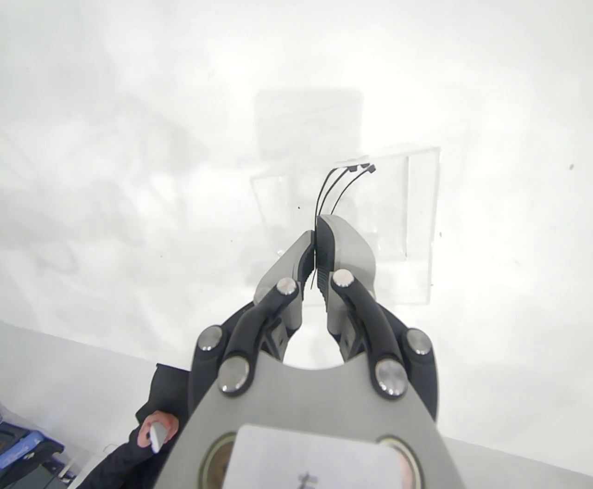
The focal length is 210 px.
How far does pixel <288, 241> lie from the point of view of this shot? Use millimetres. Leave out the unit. 169
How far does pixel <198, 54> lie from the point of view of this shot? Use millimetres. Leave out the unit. 123
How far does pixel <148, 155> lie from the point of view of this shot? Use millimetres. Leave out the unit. 154
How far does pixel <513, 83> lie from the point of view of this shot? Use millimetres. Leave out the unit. 108
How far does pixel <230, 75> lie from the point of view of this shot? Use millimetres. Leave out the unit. 125
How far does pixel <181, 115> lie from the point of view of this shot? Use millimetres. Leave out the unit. 139
